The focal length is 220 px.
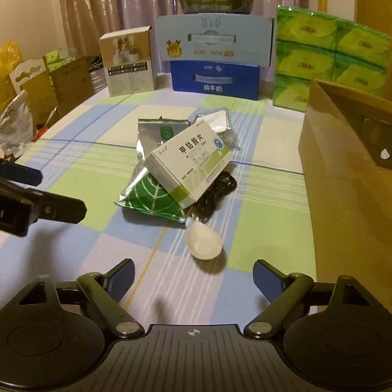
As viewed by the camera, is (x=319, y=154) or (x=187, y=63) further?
(x=187, y=63)

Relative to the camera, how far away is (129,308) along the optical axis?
0.18m

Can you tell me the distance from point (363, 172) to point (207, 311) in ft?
0.55

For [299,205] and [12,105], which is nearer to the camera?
[299,205]

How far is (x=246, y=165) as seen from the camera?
324 millimetres

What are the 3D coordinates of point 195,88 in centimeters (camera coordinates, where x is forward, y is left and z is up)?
(53.2, 0.1, 27.4)

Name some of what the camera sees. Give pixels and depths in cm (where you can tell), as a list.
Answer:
- open cardboard box (354, 169): 13.9 cm
- black cord (217, 193)
- white spoon (203, 243): 21.2 cm
- white medicine box (191, 165): 25.5 cm

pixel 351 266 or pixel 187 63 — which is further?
pixel 187 63

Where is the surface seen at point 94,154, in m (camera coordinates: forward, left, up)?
(0.366, 0.178, 0.075)

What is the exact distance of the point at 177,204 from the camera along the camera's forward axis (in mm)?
254

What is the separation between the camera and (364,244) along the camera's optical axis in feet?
0.37

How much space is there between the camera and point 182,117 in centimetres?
44.2

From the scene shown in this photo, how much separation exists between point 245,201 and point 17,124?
119.3 cm

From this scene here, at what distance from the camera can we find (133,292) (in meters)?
0.19

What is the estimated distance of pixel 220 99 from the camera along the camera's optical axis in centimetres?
50.2

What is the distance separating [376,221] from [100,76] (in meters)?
1.64

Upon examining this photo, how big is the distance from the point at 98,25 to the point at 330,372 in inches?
76.70

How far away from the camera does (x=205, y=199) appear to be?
262mm
